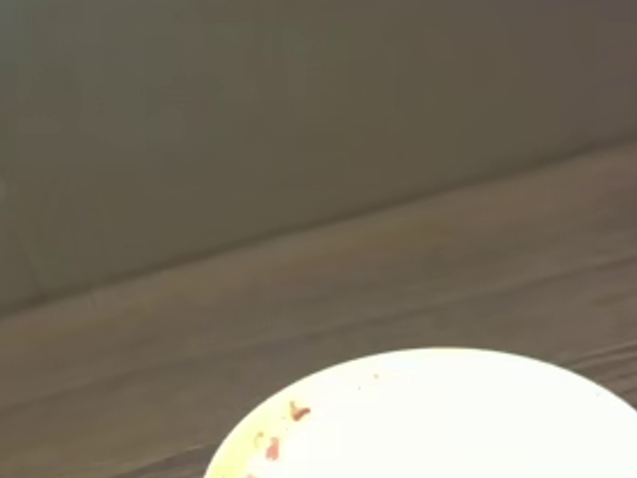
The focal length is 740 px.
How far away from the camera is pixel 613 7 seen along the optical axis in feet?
1.97

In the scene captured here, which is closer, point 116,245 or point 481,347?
point 481,347

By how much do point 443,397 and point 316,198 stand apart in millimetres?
281

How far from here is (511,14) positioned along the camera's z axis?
587 millimetres

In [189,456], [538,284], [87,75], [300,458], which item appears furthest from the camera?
[87,75]

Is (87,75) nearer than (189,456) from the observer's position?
No

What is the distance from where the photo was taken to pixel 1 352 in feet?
1.81

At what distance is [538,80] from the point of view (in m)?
0.61

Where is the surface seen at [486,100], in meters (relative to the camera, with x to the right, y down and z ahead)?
(0.123, -0.105, 0.613)

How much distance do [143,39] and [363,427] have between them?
33.4 centimetres

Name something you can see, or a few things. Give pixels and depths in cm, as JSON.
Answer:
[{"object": "cardboard wall", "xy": [119, 84], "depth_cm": 55.3}]

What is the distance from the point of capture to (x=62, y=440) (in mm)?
427

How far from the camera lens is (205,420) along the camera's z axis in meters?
0.42

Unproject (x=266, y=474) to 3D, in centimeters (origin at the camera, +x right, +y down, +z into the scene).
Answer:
(-2.5, 11.1, 34.2)

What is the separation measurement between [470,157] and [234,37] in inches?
8.40

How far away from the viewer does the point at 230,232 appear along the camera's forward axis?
0.62m

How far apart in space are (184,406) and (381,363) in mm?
126

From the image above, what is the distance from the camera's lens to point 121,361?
1.649 ft
